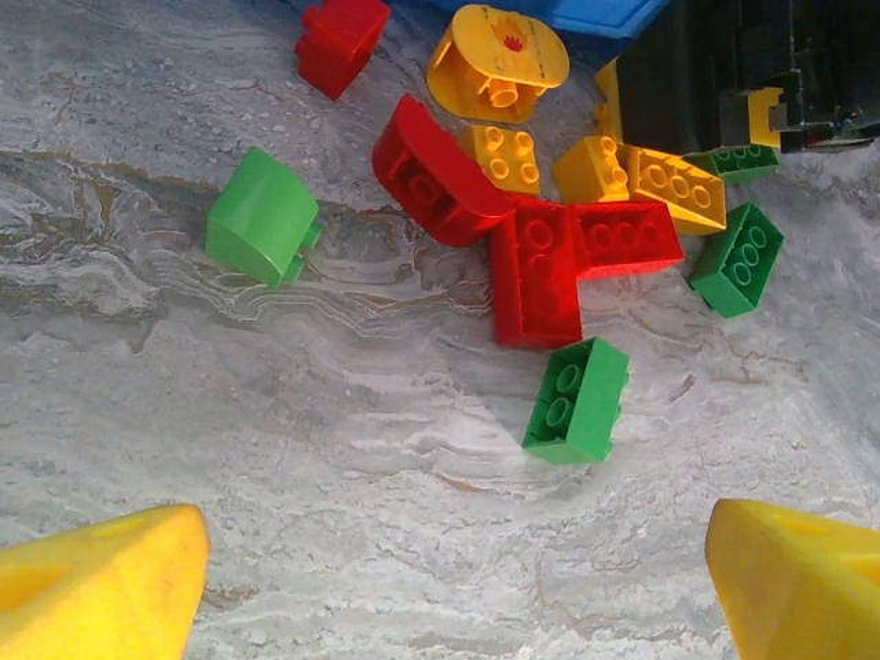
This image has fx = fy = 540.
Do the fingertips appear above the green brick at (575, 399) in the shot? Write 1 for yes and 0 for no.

0

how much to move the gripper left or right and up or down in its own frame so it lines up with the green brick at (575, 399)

right: 2.0 inches and down: 1.9 inches

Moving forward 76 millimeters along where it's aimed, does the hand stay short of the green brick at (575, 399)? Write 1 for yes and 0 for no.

1

